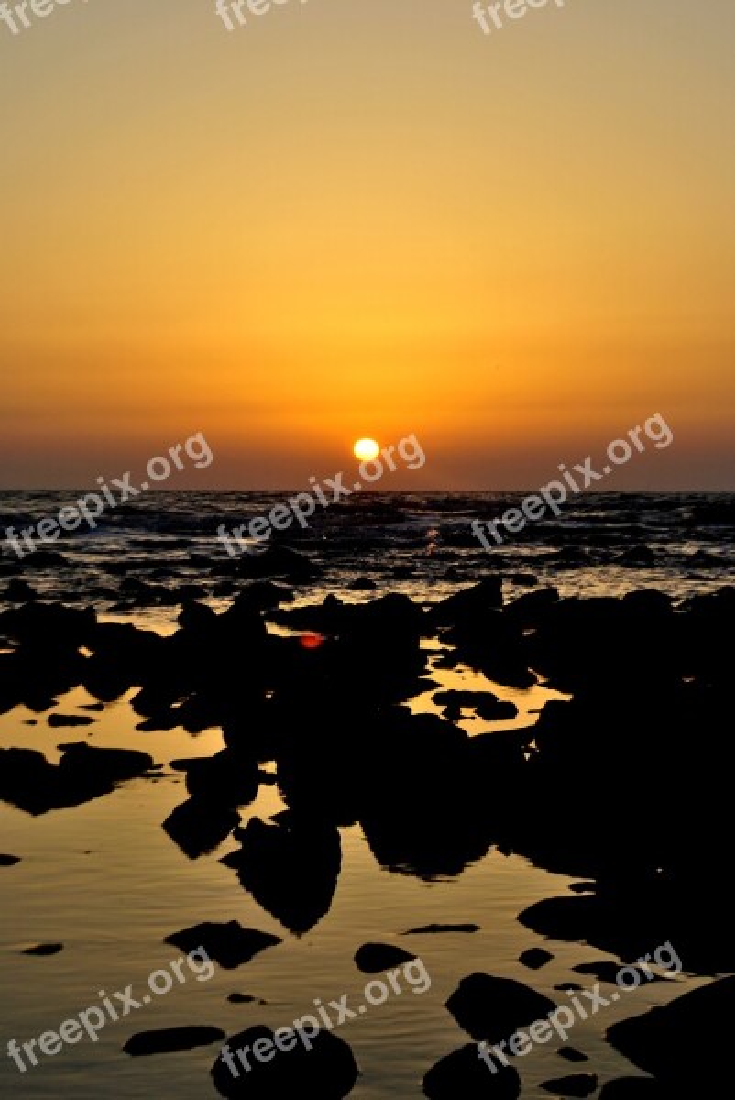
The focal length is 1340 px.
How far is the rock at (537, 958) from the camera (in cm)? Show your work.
Edges: (518, 958), (553, 958)
True span ≈ 25.3 cm
Span in pixels = 553 - 518 = 35 px
Distance = focal length · true span / span in pixels = 1340 · 25.3 / 35 = 968.6 cm
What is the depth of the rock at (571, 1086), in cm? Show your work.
Edges: (538, 1085), (597, 1085)
True span ≈ 34.0 cm
Span in pixels = 597 - 538 = 59 px
Distance = focal length · true span / span in pixels = 1340 · 34.0 / 59 = 772.2 cm
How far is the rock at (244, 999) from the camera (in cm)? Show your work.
Edges: (226, 998), (264, 998)
True span ≈ 25.1 cm
Span in pixels = 264 - 226 = 38 px
Distance = focal length · true span / span in pixels = 1340 · 25.1 / 38 = 885.1 cm
